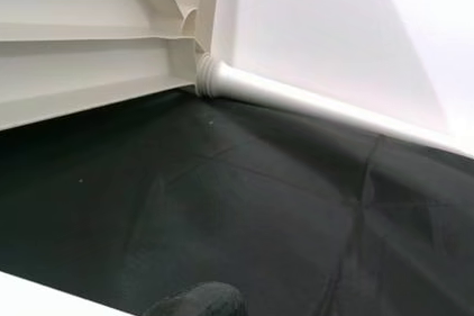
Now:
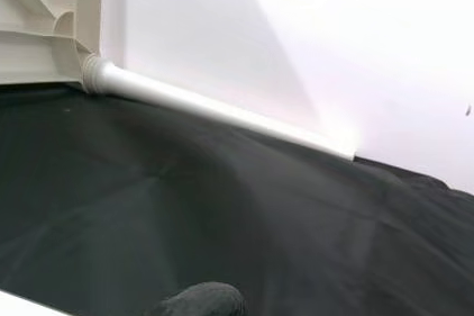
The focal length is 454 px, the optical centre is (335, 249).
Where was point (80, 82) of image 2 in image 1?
[194, 85]
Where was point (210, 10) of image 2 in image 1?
[331, 2]
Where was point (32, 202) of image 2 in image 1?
[319, 267]
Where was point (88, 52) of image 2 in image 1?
[202, 52]
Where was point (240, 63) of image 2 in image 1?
[362, 59]
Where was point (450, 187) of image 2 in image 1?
out of view
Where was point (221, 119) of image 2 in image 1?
[343, 121]
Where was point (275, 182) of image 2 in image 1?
[472, 206]
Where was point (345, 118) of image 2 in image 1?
out of view
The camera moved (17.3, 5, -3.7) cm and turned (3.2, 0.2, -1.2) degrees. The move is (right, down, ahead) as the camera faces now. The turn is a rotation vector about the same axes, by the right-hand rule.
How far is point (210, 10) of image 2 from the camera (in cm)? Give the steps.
In image 1: (331, 2)
Lens distortion: small
With the camera's turn undone = (331, 2) rotated by (-3.2, -0.2, 1.2) degrees = (334, 34)
Shift in x = 334 - 210 = 124 px
Pixels from centre = 334 - 335 = -1 px
Depth = (focal length * move right - pixels from centre * move ahead) / shift = (454 * 17.3 - (-1) * (-3.7)) / 124 = (7854.2 - 3.7) / 124 = 7850.5 / 124 = 63.3 cm
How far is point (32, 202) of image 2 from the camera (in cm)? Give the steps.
In image 1: (319, 267)
Lens distortion: small
With the camera's turn undone = (319, 267) rotated by (-3.2, -0.2, 1.2) degrees = (317, 292)
Shift in x = 317 - 32 = 285 px
Pixels from centre = 317 - 335 = -18 px
Depth = (focal length * move right - pixels from centre * move ahead) / shift = (454 * 17.3 - (-18) * (-3.7)) / 285 = (7854.2 - 66.6) / 285 = 7787.6 / 285 = 27.3 cm
